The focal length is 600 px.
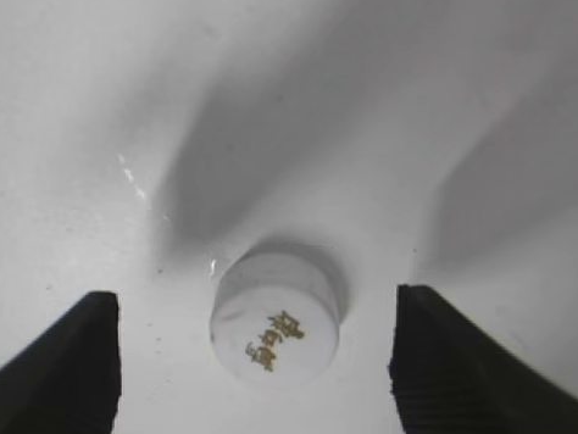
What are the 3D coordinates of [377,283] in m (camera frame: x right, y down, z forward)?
(0.020, 0.015, 0.135)

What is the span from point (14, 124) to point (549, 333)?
125mm

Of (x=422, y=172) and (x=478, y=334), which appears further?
(x=422, y=172)

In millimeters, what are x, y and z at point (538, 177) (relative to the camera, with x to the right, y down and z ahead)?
(49, -8, 121)

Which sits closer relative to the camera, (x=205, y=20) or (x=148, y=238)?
(x=205, y=20)

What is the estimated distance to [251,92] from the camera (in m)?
0.118

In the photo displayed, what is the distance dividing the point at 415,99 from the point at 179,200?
5.3cm

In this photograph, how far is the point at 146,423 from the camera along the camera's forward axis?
158 millimetres

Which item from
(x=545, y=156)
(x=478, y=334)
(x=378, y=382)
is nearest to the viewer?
(x=478, y=334)

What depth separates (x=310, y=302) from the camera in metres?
0.126

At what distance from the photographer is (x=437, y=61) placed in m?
0.113

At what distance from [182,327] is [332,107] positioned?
6.5 cm

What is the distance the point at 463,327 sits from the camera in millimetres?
100

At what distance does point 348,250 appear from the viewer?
13.2 centimetres

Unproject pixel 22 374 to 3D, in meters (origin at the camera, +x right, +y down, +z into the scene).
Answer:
(-0.038, 0.022, 0.085)

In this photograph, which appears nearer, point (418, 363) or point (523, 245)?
point (418, 363)

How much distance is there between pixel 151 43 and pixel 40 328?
3.06 inches

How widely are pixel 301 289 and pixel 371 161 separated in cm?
3.0

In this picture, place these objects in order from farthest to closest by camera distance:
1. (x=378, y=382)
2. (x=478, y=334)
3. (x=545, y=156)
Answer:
(x=378, y=382)
(x=545, y=156)
(x=478, y=334)

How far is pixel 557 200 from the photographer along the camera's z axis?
0.123 metres

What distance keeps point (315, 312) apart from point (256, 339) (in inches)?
0.58

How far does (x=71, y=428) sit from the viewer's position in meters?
0.093

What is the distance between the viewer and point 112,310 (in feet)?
0.370
